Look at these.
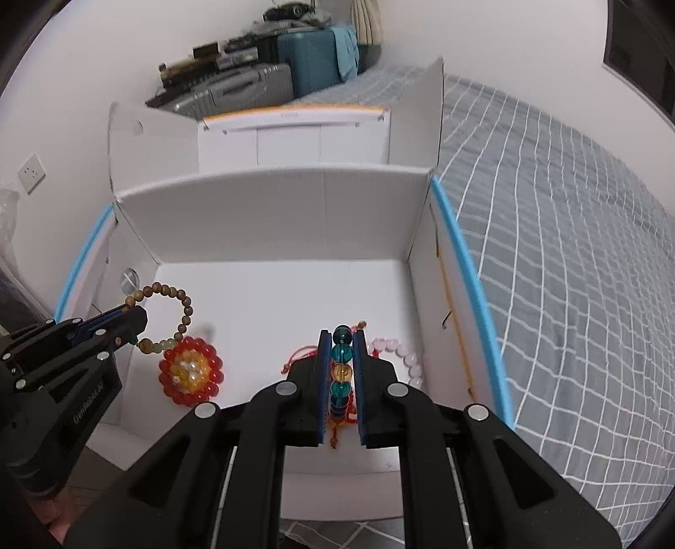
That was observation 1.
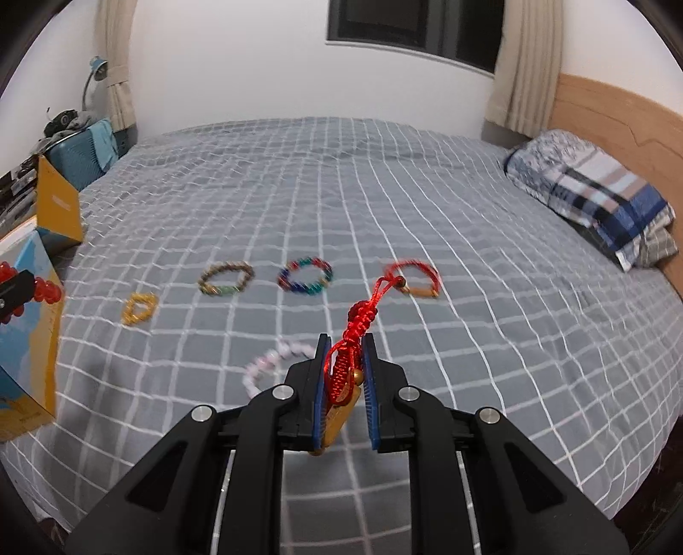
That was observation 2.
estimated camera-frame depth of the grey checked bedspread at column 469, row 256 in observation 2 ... 37.2 cm.
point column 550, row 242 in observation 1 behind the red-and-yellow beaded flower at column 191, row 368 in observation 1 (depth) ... 12.3 cm.
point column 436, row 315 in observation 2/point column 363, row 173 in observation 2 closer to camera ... Point column 436, row 315 in observation 2.
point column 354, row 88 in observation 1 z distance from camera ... 74.5 cm.
